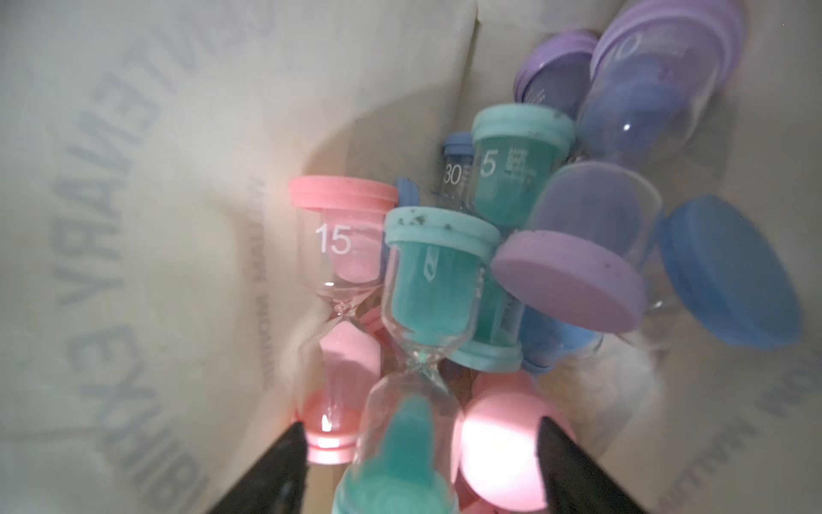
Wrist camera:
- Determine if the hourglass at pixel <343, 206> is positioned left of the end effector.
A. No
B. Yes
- B. Yes
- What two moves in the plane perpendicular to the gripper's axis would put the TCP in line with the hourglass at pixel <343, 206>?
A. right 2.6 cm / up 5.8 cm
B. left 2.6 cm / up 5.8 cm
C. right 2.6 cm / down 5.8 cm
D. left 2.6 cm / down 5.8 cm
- B. left 2.6 cm / up 5.8 cm
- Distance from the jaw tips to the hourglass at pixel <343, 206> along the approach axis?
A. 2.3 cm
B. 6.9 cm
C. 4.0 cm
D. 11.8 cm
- C. 4.0 cm
